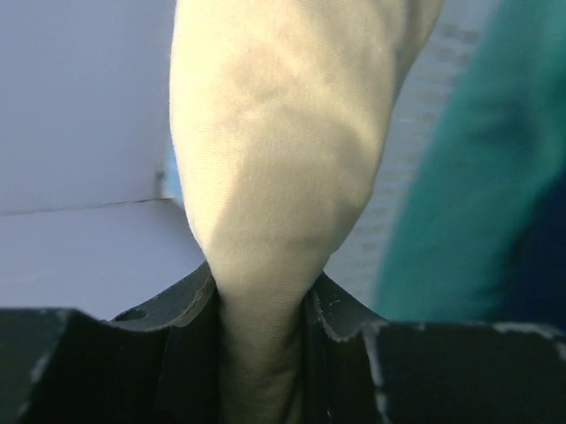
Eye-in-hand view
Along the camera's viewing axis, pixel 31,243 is 0.410 metres out.
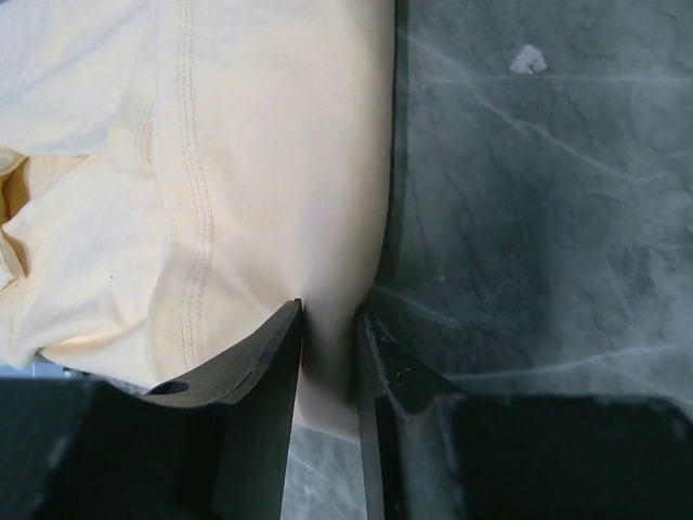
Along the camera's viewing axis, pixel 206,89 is 0.161 metres out.
